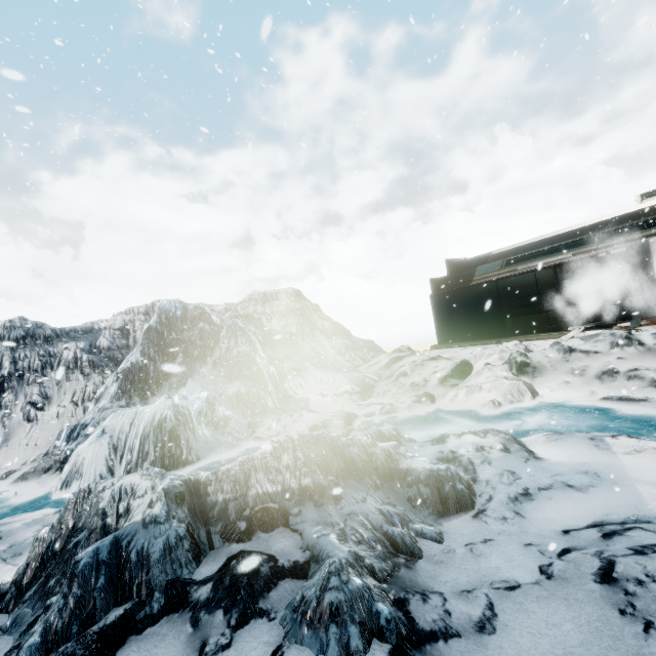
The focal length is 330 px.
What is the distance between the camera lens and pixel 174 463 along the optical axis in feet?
23.2

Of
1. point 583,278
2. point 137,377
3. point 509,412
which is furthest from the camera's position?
point 583,278

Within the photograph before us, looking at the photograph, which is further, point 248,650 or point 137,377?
point 137,377

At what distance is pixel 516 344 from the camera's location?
1098 cm

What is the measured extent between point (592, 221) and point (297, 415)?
1517cm

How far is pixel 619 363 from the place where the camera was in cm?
802

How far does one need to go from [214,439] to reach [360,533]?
6.05 meters

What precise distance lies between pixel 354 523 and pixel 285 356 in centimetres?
1117

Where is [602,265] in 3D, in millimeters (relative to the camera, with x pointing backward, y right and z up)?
(-12000, 10031, 2269)

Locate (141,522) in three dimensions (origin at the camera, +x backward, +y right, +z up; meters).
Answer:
(-3.03, -1.72, -1.79)

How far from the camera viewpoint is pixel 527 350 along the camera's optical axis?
10.9 metres

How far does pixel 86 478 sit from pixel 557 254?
16994mm

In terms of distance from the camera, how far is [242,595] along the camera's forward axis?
2.40 meters

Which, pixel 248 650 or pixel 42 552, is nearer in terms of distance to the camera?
pixel 248 650

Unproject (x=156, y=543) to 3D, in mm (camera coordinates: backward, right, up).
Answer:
(-2803, -1467, -1844)

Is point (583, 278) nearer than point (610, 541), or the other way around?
point (610, 541)

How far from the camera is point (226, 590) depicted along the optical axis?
97.4 inches

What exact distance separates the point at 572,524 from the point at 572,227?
15.9 metres

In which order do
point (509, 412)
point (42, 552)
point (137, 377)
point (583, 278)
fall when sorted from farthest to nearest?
1. point (583, 278)
2. point (137, 377)
3. point (509, 412)
4. point (42, 552)

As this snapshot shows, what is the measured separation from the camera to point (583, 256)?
1220 centimetres

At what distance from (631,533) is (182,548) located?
12.7ft

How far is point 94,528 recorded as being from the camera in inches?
124

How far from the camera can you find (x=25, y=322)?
13.9 metres
